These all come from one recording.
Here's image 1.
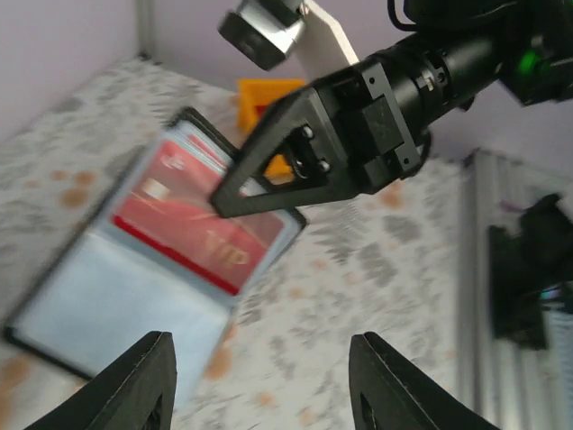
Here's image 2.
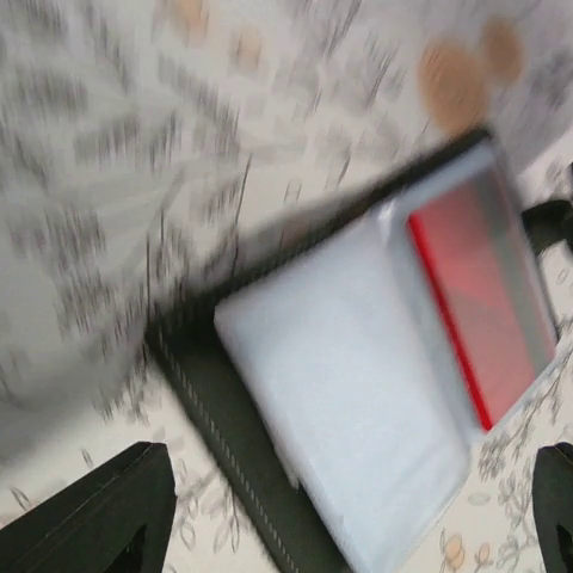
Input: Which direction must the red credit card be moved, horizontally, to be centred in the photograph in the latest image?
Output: left
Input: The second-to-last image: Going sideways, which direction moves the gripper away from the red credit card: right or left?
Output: right
